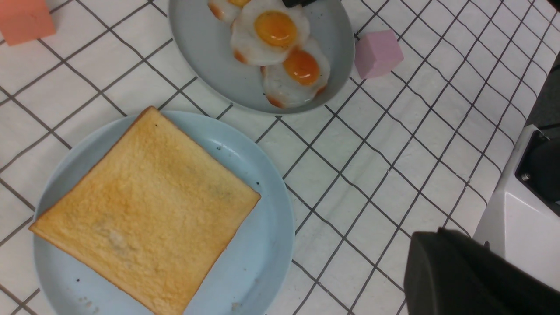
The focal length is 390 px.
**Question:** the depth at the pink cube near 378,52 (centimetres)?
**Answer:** around 40.9 centimetres

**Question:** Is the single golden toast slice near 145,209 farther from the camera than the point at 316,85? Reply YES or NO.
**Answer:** NO

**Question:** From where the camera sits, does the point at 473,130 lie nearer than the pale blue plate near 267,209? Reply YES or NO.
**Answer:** NO

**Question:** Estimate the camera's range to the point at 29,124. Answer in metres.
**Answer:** around 0.301 metres

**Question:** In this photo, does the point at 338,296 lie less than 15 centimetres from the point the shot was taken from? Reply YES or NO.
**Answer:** NO

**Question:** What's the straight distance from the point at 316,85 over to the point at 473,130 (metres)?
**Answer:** around 0.201 metres

